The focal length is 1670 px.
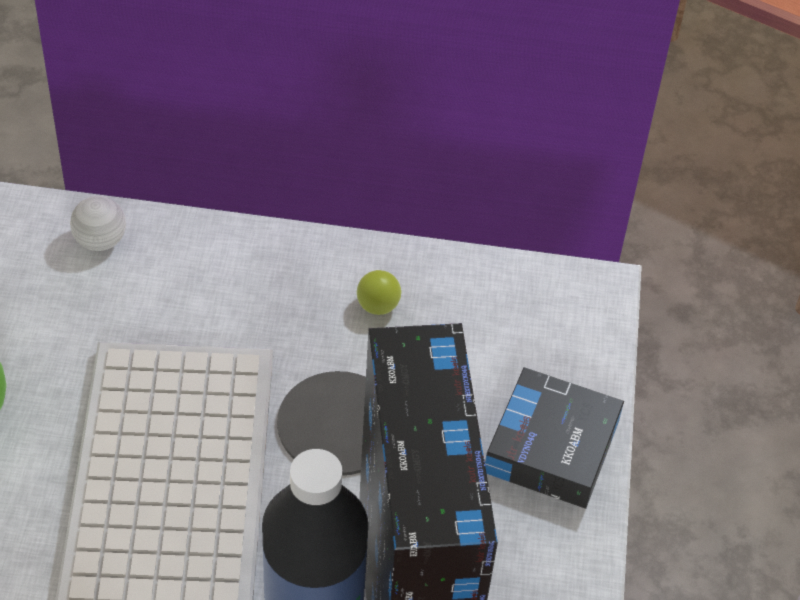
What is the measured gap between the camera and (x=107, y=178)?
168.1 centimetres

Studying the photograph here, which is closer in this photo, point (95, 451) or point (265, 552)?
point (265, 552)

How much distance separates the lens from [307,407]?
4.016 ft

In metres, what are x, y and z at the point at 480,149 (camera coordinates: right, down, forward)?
(0.076, -0.142, 1.579)

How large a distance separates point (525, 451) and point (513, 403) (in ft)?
0.137

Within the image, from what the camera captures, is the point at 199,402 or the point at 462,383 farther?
the point at 199,402

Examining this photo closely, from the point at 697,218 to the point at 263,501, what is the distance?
1.252 m

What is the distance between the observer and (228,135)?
5.280 ft

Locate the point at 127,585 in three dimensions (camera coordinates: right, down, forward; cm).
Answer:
(-18.2, 19.0, 111.5)

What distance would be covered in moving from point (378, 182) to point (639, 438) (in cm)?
60.5

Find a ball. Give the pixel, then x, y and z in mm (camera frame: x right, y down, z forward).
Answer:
[98, 223], at (-231, -59, 1281)

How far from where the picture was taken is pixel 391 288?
1.264 m

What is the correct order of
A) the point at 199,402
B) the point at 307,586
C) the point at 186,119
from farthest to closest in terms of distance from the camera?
the point at 186,119, the point at 199,402, the point at 307,586

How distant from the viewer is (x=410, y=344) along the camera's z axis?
3.248 ft

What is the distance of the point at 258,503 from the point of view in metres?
1.161

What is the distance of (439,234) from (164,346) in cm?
50.0

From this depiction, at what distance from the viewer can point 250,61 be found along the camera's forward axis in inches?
60.22

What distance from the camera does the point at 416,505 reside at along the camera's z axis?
92.1cm
